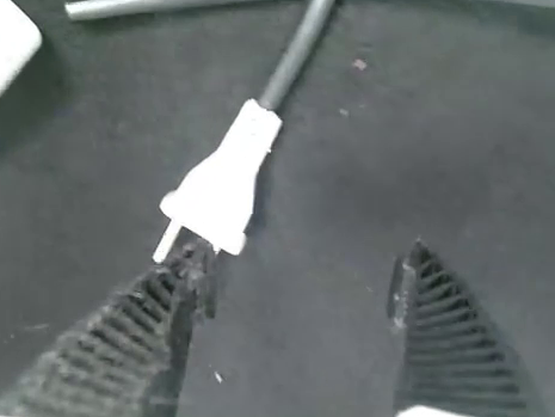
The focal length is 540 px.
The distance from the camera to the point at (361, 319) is 16.7 cm.
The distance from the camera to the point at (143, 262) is 16.2 cm.
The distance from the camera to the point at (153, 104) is 14.7 cm.
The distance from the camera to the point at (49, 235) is 16.0 cm.
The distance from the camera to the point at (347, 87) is 14.5 cm.
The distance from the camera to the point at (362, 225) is 15.7 cm.
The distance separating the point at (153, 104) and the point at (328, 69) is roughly 4.9 cm.
